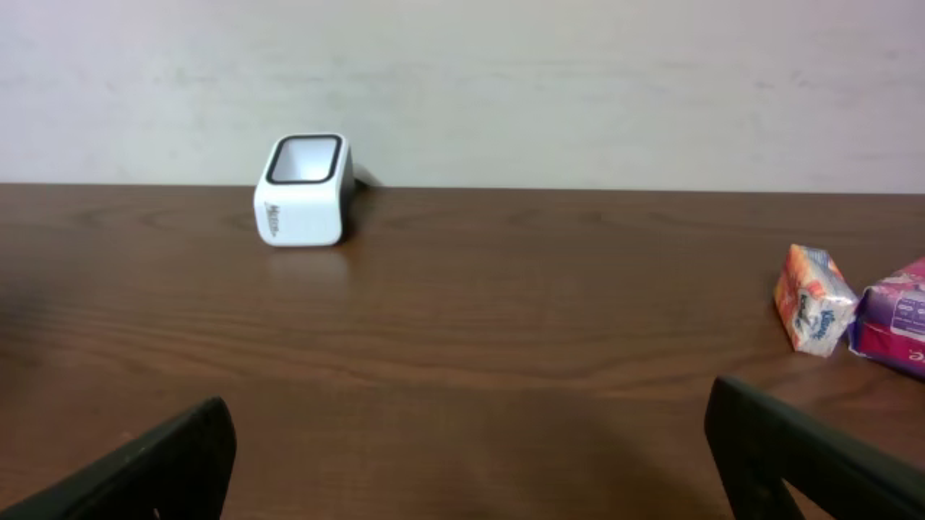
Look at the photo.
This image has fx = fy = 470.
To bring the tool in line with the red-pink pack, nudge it right.
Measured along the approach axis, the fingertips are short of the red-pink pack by 19.6 centimetres.
